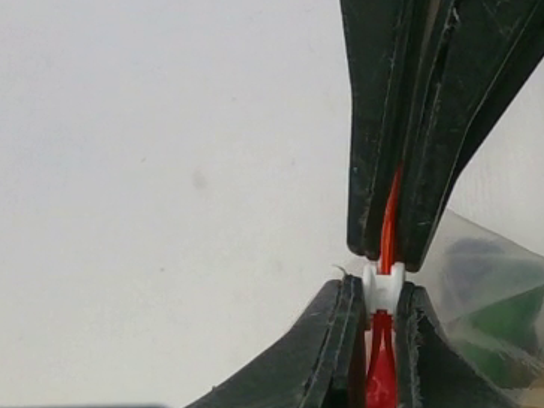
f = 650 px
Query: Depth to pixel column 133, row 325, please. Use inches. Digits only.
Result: 19.8
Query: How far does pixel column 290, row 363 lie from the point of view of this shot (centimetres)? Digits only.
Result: 9.5
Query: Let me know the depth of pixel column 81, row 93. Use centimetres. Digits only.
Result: 63.0
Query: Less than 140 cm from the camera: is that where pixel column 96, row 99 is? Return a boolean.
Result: True
